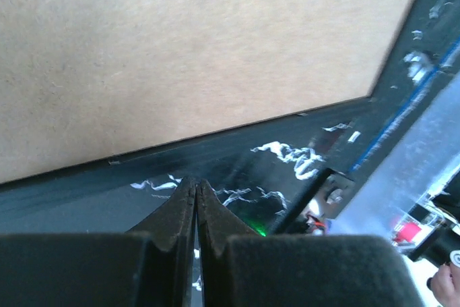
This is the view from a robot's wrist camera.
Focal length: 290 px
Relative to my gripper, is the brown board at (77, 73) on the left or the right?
Left.

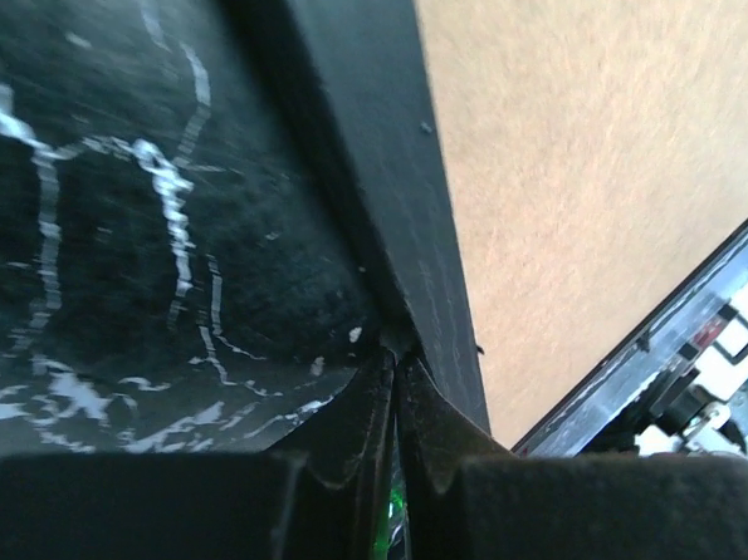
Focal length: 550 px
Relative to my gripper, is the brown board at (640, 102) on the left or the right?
Right.

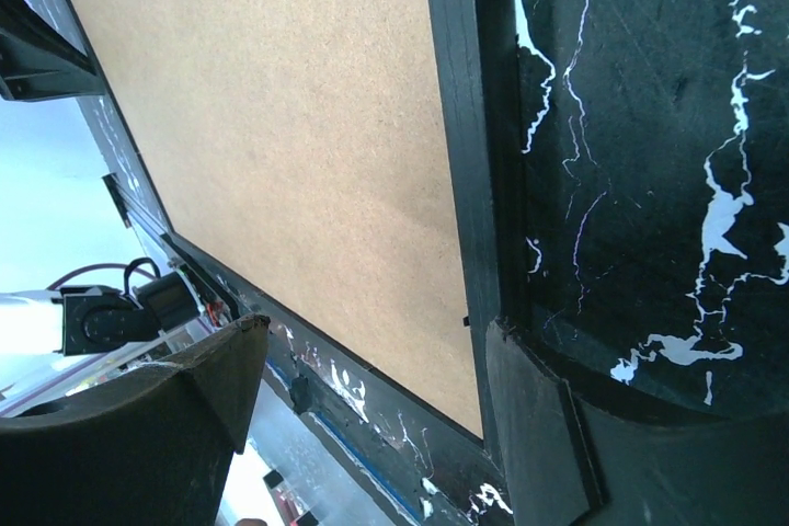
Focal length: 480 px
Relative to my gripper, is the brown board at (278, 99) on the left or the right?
Left.

